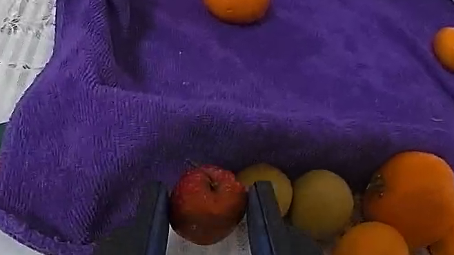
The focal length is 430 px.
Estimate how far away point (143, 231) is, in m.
0.093
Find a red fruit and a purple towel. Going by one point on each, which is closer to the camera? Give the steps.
Red fruit: pixel (207, 199), depth ≈ 11.1 cm
Purple towel: pixel (357, 90), depth ≈ 23.6 cm
Comparison: 11.1 < 23.6
Closer to the camera: red fruit
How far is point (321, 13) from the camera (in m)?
0.293
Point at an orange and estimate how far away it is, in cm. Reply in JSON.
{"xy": [410, 193], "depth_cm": 14.9}
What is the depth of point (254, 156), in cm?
15.6
